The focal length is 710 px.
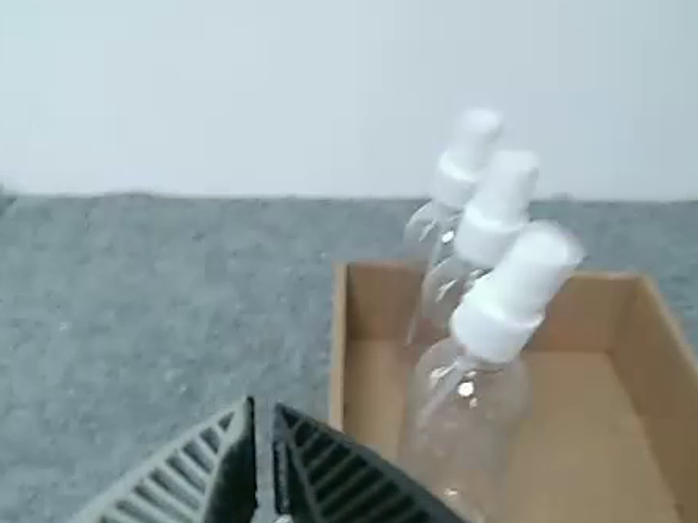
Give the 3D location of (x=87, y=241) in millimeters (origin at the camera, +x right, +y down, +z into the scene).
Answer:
(-149, -11, 402)

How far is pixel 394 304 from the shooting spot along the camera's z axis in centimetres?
35.5

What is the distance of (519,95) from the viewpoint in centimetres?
49.6

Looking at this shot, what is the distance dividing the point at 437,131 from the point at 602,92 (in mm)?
113

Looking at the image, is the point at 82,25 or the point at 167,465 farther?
the point at 82,25

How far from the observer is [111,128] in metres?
0.500

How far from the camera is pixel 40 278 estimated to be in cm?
37.8

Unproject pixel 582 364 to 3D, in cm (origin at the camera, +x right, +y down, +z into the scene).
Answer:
(11.0, 4.9, 33.9)

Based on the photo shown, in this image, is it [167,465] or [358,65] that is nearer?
[167,465]

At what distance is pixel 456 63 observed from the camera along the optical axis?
1.577 feet

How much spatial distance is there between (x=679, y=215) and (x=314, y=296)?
0.229 m

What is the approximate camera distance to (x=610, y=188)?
0.535 metres

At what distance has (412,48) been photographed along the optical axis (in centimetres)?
47.3

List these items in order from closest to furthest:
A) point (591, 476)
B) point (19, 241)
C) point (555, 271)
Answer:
point (555, 271) < point (591, 476) < point (19, 241)

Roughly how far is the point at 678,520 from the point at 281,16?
1.168 ft

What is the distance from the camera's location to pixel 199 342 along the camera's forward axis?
0.344 m

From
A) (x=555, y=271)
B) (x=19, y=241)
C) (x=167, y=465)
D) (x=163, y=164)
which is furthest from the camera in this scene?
(x=163, y=164)

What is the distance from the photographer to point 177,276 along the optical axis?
381 millimetres

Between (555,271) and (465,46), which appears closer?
(555,271)

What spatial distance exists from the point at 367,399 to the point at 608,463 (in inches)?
4.15

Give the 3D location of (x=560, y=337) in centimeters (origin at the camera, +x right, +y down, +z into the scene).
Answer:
(10.3, 3.8, 35.1)

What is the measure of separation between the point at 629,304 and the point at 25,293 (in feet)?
1.006

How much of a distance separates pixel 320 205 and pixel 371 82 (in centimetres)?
10.6
